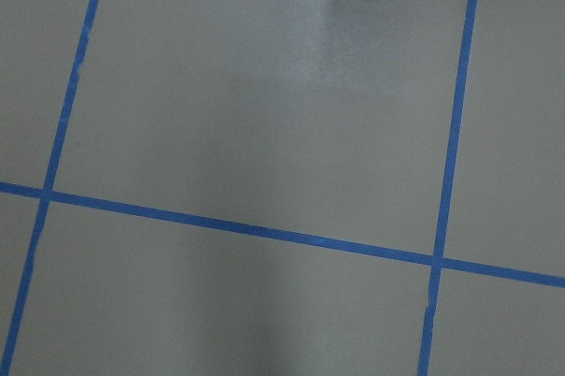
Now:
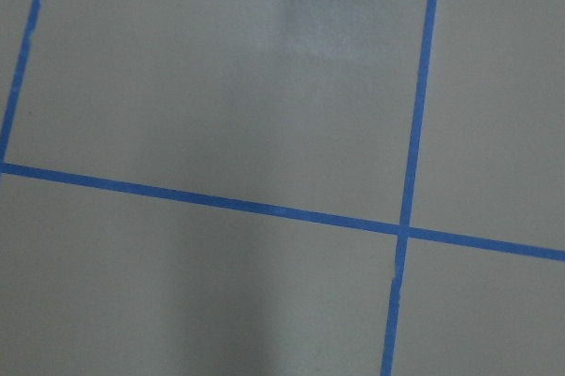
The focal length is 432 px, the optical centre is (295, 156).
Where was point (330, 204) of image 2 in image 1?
[367, 235]
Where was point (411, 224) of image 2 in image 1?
[444, 255]
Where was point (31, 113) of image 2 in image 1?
[80, 144]
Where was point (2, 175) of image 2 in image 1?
[50, 203]
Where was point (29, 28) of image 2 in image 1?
[77, 61]
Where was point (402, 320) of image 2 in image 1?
[435, 348]
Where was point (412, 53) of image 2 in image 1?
[446, 89]
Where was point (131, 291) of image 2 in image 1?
[176, 316]
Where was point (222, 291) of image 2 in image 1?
[263, 318]
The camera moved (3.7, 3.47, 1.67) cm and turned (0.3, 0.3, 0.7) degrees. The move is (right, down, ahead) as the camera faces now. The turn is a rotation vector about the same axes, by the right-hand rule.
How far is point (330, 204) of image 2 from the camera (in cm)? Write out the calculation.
Same point in image 1: (367, 235)
Lens distortion: small
Corrected for the turn = (367, 235) rotated by (-0.3, -0.3, -0.7) degrees = (366, 236)
Parallax in x = 366 − 330 = 36 px
Pixels from centre = 366 − 295 = 71 px
Depth = (focal length × move right − pixels from centre × move ahead) / parallax = (432 × 3.7 − 71 × 1.67) / 36 = (1598.4 − 118.57) / 36 = 1479.83 / 36 = 41.1 cm
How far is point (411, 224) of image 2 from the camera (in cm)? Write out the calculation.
Same point in image 1: (444, 255)
Lens distortion: small
Corrected for the turn = (444, 255) rotated by (-0.3, -0.3, -0.7) degrees = (443, 255)
Parallax in x = 443 − 411 = 32 px
Pixels from centre = 443 − 295 = 148 px
Depth = (focal length × move right − pixels from centre × move ahead) / parallax = (432 × 3.7 − 148 × 1.67) / 32 = (1598.4 − 247.16) / 32 = 1351.24 / 32 = 42.2 cm
